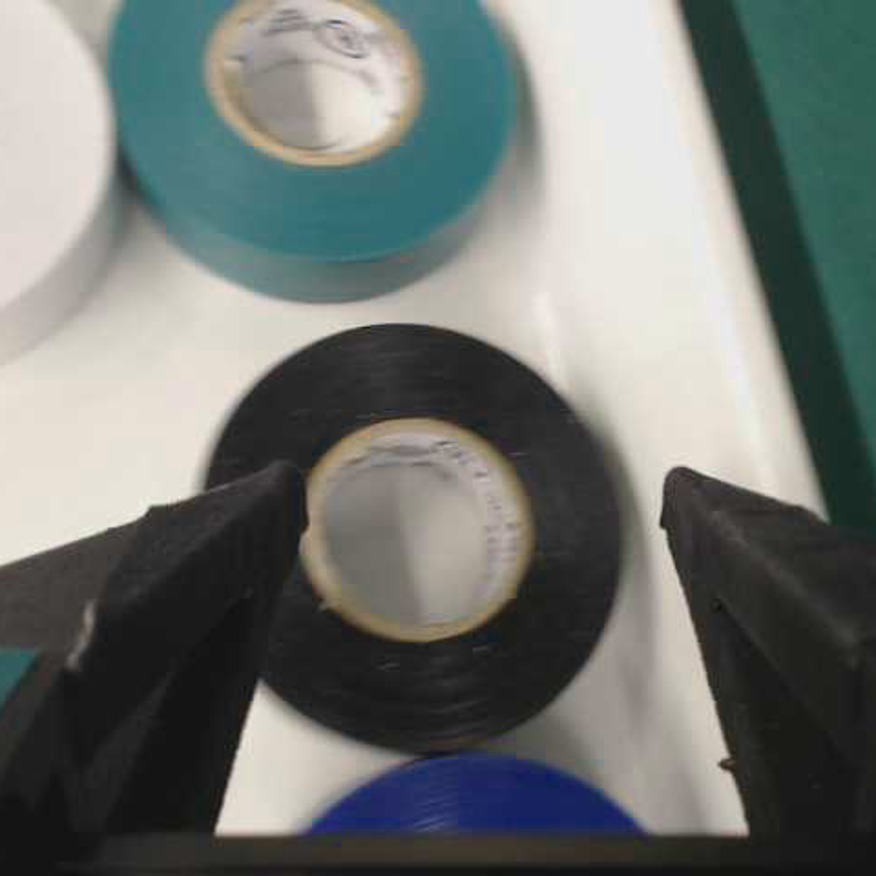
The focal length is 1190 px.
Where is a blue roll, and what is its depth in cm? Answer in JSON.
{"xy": [287, 218], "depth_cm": 20.4}
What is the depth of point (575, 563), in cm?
19.9
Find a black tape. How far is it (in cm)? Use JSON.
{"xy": [440, 694], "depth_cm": 18.8}
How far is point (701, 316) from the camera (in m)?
0.195
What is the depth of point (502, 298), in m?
0.228
